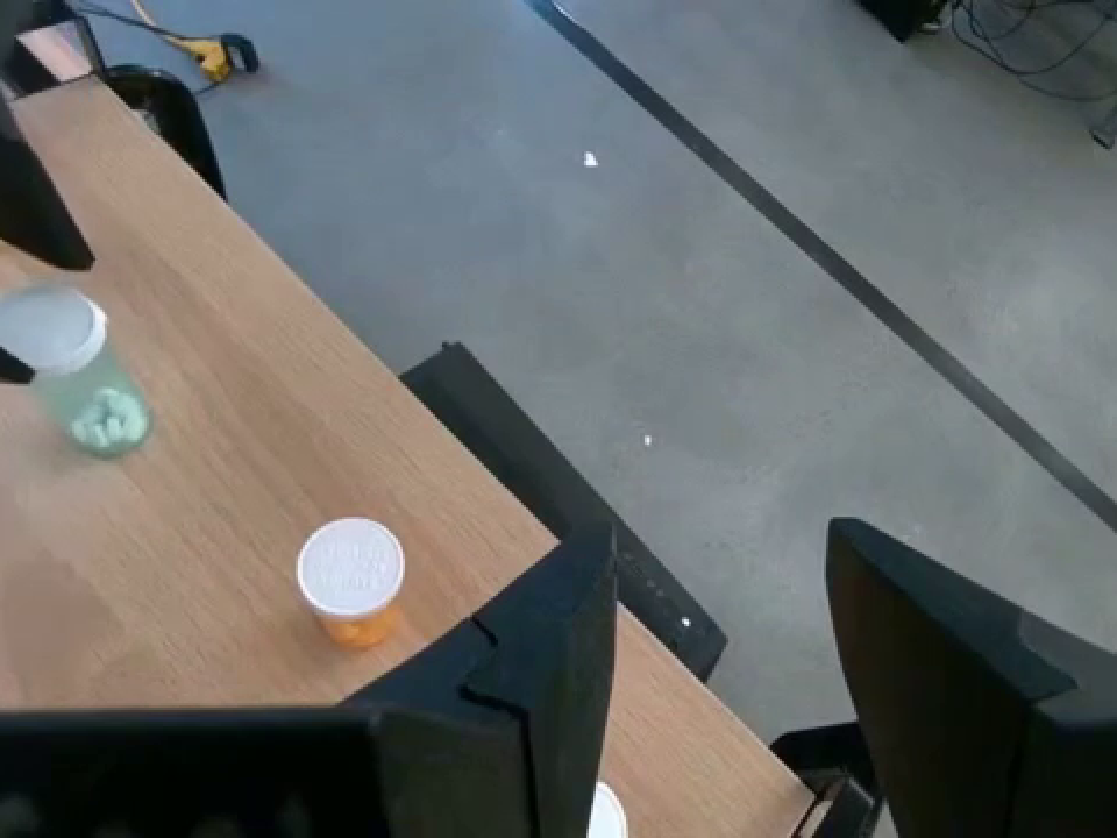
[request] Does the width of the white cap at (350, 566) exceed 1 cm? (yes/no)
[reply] yes
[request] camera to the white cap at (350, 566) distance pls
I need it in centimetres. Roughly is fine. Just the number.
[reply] 20
